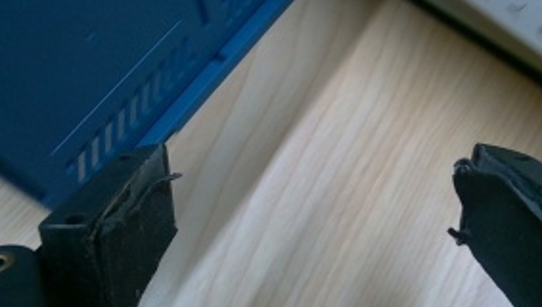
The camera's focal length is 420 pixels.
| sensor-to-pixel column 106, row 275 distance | 3 inches |
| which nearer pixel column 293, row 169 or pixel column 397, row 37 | pixel column 293, row 169 |
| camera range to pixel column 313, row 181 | 6 inches |
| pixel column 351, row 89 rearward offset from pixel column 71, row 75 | 2 inches |
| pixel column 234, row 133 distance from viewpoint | 6 inches |
